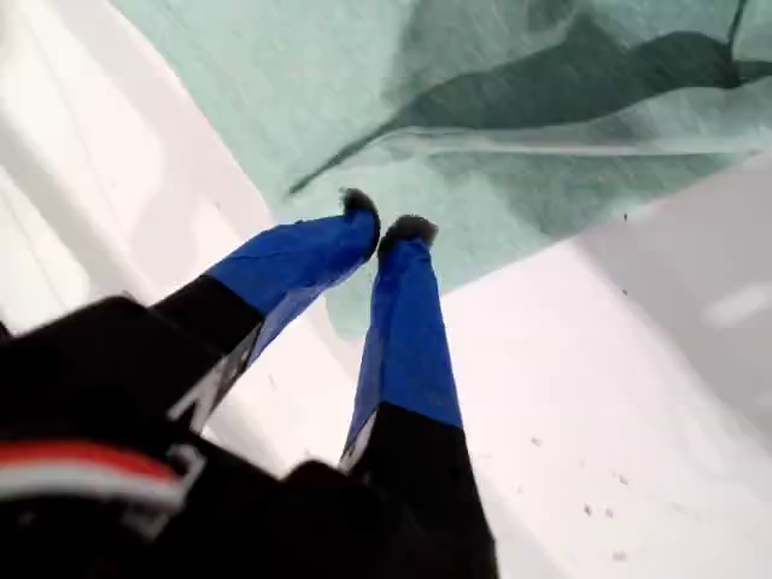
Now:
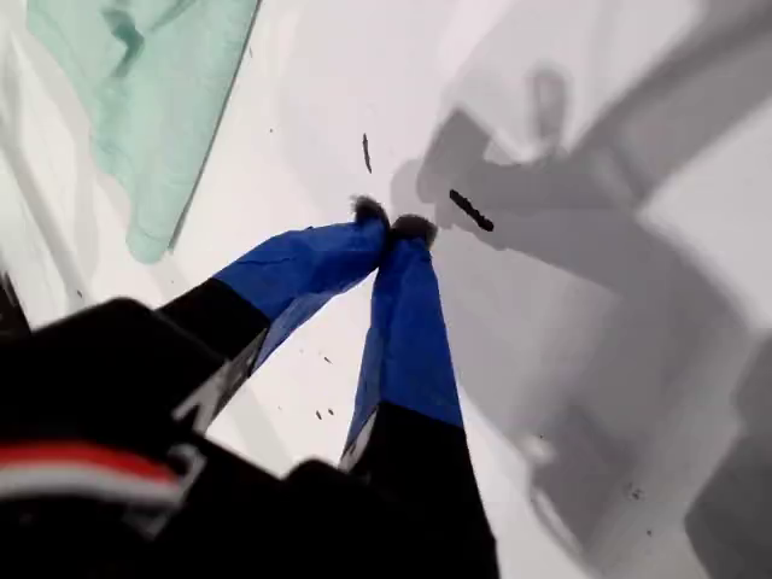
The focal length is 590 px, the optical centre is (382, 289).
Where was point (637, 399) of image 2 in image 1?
out of view
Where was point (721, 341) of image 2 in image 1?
out of view
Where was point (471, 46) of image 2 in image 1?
out of view
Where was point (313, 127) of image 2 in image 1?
[710, 278]
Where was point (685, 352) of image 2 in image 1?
out of view
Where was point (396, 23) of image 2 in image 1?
out of view
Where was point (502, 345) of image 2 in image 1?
out of view
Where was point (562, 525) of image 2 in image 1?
out of view
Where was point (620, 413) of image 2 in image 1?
out of view
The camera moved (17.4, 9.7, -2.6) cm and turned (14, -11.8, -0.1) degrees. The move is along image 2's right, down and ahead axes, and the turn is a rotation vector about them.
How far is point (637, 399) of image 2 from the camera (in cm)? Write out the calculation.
In image 1: out of view, so can't triangulate
Depth by eye: about 14.1 cm
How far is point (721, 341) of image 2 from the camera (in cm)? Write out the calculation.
In image 1: out of view, so can't triangulate
Depth by eye: about 12.4 cm
